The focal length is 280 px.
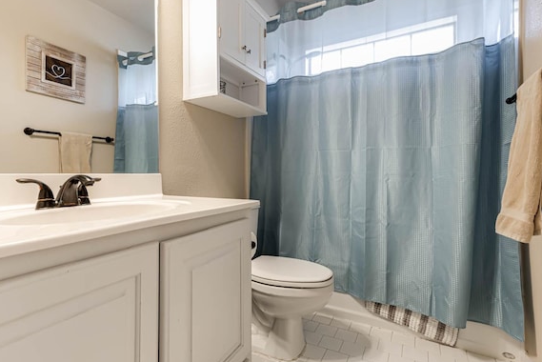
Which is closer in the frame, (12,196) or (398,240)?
(12,196)

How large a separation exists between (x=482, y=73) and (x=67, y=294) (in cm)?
177

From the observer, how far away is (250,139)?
1973mm

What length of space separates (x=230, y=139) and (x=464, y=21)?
4.58 feet

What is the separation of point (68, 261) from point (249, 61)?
4.38ft

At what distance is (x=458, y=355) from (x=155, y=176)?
1745 mm

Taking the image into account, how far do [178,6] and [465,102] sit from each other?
4.85 ft

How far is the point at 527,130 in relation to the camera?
0.96 m

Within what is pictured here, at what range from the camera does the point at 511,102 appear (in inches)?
47.0

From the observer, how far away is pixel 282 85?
186cm

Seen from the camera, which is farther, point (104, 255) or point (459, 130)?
point (459, 130)

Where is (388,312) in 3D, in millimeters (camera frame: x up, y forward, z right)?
(-771, 1620, 684)

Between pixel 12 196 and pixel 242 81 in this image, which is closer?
pixel 12 196

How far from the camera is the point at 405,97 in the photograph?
152 centimetres

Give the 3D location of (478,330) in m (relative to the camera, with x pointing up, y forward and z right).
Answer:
(-0.77, 1.43, 1.07)

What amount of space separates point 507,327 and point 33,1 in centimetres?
229

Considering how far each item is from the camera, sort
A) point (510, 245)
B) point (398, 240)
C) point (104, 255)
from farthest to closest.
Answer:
1. point (398, 240)
2. point (510, 245)
3. point (104, 255)

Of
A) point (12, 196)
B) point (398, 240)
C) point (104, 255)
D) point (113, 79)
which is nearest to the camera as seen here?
point (104, 255)

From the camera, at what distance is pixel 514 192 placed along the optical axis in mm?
1006

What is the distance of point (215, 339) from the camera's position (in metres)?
0.85

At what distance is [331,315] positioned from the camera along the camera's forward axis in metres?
1.79

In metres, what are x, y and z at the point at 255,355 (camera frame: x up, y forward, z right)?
(-0.90, 1.42, -0.08)

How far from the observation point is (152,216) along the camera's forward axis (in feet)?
2.17
